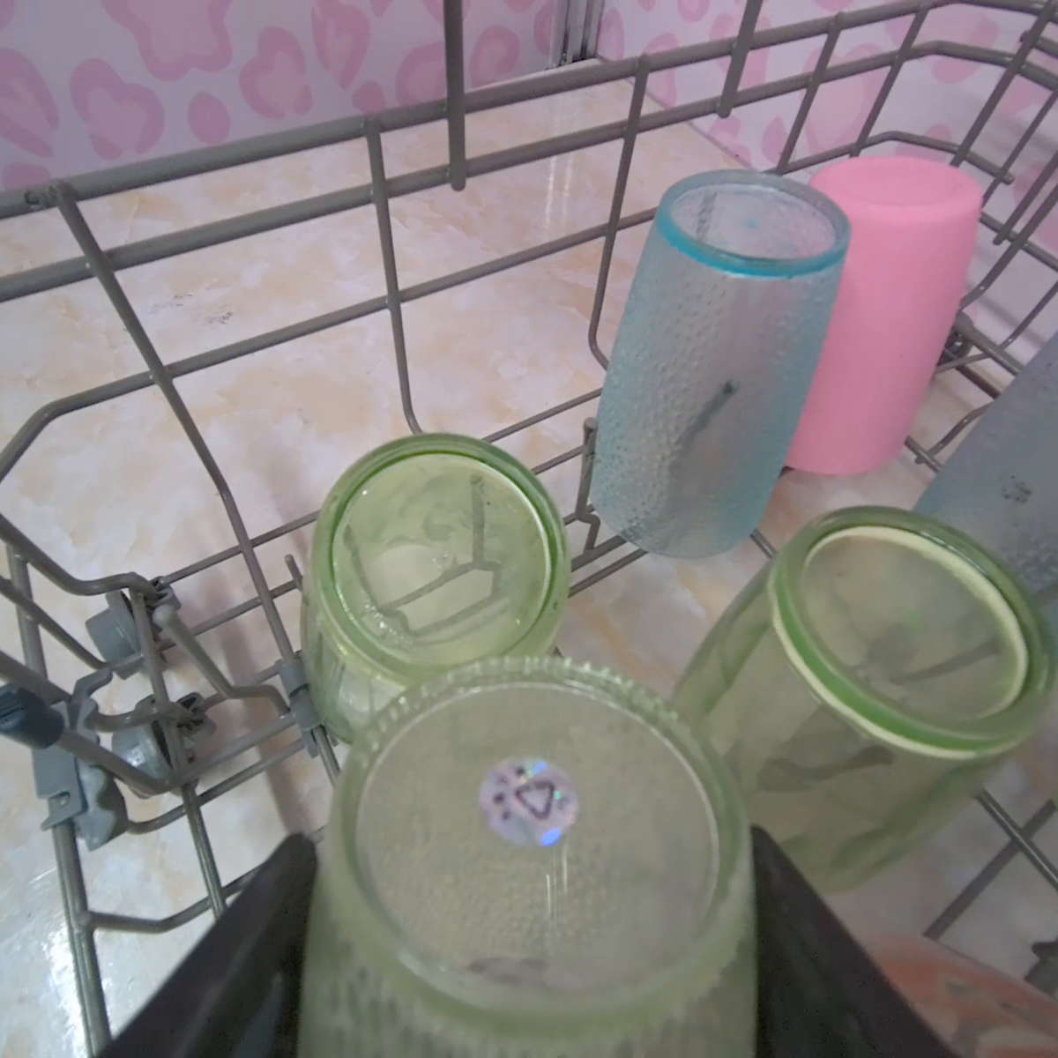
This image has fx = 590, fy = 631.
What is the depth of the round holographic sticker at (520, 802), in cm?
7.3
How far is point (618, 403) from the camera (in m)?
0.228
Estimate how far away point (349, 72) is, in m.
0.538
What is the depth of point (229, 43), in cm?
47.5
